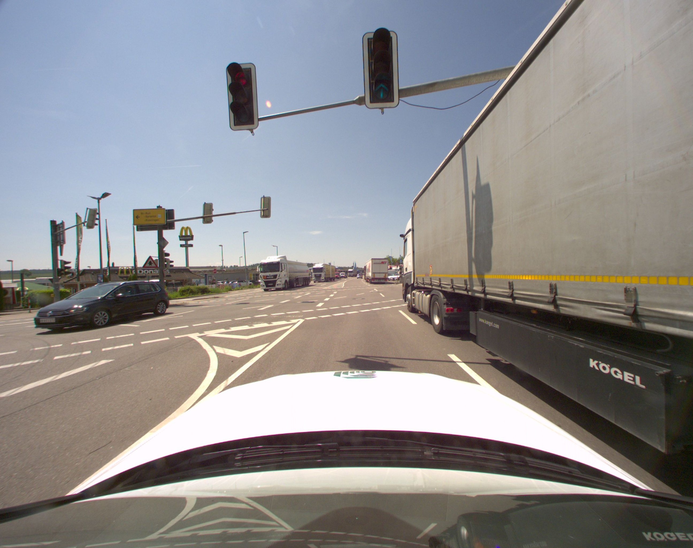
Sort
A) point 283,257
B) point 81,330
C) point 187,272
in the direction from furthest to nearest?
point 187,272
point 283,257
point 81,330

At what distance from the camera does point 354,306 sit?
1209 cm

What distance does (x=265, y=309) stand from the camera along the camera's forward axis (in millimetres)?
11483

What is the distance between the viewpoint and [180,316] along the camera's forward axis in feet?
35.6

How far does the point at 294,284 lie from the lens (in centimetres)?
3233

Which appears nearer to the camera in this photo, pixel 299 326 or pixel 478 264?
pixel 478 264

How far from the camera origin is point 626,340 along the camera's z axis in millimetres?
2483

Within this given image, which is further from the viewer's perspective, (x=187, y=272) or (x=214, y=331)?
(x=187, y=272)

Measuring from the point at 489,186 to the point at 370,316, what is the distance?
620 cm

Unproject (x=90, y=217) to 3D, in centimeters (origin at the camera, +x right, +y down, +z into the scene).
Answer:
(-1665, -346, 1656)

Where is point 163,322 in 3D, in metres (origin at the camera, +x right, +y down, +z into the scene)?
(-6.58, 1.75, 9.10)

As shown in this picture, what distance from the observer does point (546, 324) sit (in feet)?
11.0

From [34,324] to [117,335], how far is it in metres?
7.91

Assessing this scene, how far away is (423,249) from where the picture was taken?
298 inches

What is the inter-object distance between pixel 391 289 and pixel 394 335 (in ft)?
59.1

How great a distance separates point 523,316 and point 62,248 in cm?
2661

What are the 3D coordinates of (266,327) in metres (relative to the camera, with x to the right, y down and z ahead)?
(-2.49, 1.58, 7.56)

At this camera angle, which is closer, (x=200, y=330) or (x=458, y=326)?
(x=458, y=326)

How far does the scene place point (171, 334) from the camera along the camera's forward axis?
22.7 ft

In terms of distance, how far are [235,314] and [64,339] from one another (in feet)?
15.0

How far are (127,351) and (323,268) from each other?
49944mm

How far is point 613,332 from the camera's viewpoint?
8.09 ft

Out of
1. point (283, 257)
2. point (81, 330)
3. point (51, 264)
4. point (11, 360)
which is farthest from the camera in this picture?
point (283, 257)
